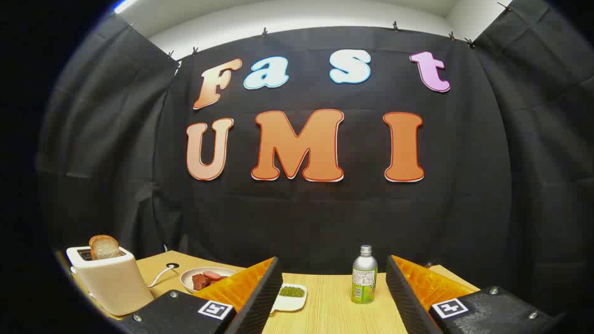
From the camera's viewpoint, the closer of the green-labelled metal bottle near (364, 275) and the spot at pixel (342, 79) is the green-labelled metal bottle near (364, 275).
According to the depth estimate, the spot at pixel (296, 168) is 31.3 inches from the camera.
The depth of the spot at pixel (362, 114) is 29.8 inches.
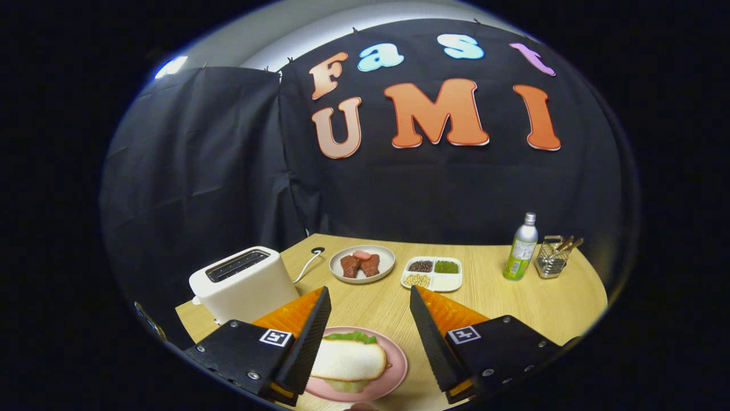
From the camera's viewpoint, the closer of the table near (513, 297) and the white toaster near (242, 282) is the white toaster.
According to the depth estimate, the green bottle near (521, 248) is 12.0 inches from the camera.
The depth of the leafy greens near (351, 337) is 9.9 inches.
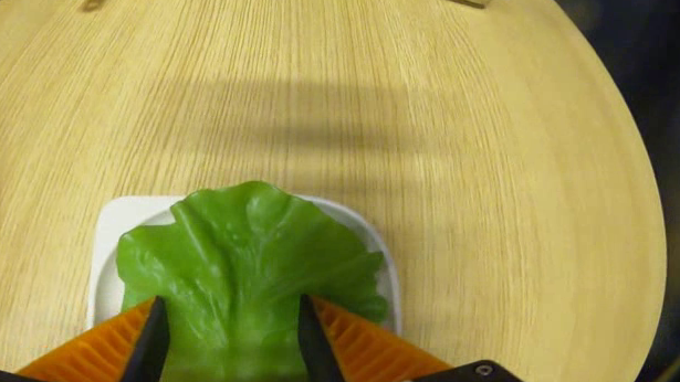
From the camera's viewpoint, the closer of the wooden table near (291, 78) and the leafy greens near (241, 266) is the leafy greens.
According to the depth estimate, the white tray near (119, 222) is 5.9 inches from the camera.
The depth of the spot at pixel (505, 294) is 7.3 inches.
